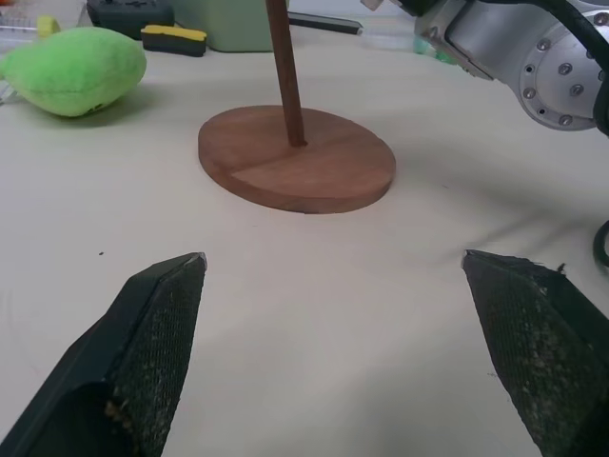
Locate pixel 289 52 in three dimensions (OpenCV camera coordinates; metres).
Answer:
(-0.008, -0.107, 0.225)

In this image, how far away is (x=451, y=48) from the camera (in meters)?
0.216

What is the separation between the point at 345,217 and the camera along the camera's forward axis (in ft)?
0.772

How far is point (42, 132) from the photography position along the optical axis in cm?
25.5

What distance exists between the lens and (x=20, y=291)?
0.155 meters

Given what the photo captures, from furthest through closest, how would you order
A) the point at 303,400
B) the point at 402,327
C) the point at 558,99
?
the point at 558,99
the point at 402,327
the point at 303,400

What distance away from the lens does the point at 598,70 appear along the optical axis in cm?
19.0

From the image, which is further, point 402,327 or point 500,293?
point 402,327

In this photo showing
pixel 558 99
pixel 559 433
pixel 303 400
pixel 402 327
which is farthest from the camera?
pixel 558 99

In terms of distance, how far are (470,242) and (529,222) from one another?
0.066m

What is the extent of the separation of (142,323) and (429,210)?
22.5 centimetres

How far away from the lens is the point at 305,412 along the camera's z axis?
5.29 inches

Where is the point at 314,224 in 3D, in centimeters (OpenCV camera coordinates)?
(0.7, -0.4, 22.5)

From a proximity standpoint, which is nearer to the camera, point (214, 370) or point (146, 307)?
point (146, 307)

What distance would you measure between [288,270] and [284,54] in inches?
5.12

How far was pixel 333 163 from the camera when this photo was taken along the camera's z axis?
0.265 meters

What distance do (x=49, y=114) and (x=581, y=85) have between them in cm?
34.4

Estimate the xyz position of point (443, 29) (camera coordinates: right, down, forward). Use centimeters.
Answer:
(7.8, -11.2, 20.7)

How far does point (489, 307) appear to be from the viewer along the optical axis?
0.294 ft

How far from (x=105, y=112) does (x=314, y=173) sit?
0.178m

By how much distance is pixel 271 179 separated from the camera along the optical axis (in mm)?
235

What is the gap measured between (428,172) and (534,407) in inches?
9.85
